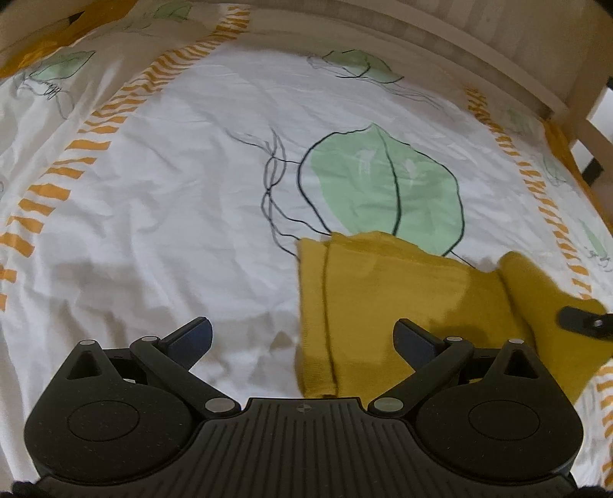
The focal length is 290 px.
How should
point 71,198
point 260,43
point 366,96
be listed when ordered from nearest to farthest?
1. point 71,198
2. point 366,96
3. point 260,43

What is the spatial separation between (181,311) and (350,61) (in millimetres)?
719

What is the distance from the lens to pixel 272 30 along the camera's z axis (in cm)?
64.4

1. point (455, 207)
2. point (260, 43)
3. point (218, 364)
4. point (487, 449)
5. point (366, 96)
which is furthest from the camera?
point (260, 43)

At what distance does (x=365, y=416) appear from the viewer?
57 millimetres

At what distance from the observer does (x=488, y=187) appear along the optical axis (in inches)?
15.22

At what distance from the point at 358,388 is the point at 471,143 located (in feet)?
1.765

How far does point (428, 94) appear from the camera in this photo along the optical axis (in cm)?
58.6

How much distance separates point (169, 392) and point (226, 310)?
0.136m

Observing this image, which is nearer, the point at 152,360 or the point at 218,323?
the point at 152,360

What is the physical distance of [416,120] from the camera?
470mm

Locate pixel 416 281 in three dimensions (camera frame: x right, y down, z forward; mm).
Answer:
(105, 24, 250)

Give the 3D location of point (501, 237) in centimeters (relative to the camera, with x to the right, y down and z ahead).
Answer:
(26.9, -2.6, 31.9)

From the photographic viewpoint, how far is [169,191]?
25.2 centimetres

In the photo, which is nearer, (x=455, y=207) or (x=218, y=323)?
(x=218, y=323)

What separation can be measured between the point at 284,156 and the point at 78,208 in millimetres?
240

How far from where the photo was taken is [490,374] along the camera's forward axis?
0.211ft

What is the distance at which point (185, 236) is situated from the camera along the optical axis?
8.98 inches

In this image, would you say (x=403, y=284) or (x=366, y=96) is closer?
(x=403, y=284)

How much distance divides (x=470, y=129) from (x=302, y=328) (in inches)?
24.20

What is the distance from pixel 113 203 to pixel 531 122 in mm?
1236

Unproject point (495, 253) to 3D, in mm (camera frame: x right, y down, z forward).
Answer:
(239, -3, 298)

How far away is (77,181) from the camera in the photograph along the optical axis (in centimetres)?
23.5
